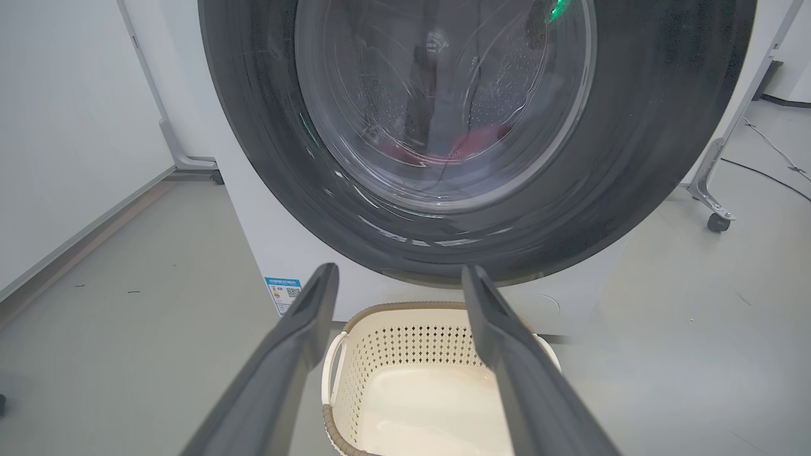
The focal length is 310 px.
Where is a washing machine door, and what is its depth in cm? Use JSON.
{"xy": [633, 159], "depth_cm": 30.6}
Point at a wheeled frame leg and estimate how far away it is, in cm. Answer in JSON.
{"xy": [703, 187], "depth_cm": 96.6}
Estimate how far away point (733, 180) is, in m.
1.174
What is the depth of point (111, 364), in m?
0.560
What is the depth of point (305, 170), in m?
0.392
